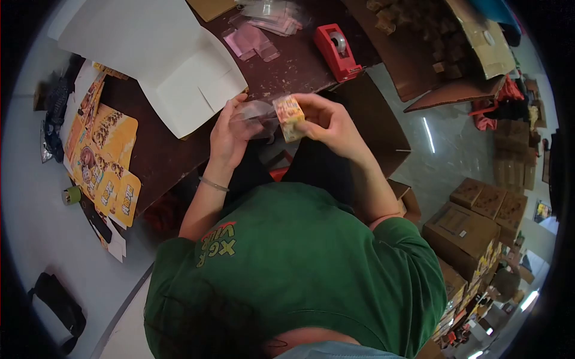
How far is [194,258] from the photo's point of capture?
23.2 centimetres

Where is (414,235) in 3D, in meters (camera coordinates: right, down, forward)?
(0.227, 0.104, 0.248)

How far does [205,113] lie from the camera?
39.3 cm

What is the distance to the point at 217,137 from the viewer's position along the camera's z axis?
0.979 feet

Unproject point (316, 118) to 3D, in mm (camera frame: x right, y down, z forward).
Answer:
(56, -96, 297)

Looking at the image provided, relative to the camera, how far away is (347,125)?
10.22 inches

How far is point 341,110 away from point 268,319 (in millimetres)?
286

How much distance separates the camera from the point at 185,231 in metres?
0.334

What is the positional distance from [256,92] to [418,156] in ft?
3.973

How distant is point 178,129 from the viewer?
1.247ft

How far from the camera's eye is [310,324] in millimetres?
136

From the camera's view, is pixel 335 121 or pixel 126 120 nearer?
pixel 335 121

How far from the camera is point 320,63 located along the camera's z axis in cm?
41.4

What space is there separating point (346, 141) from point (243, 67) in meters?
0.327

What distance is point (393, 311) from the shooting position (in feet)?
0.439

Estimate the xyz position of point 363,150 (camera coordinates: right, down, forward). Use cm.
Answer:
(13.0, -4.1, 27.7)

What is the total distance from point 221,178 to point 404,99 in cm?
54.2

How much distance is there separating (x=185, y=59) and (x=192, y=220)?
0.413 metres

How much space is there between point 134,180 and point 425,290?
2.269 feet
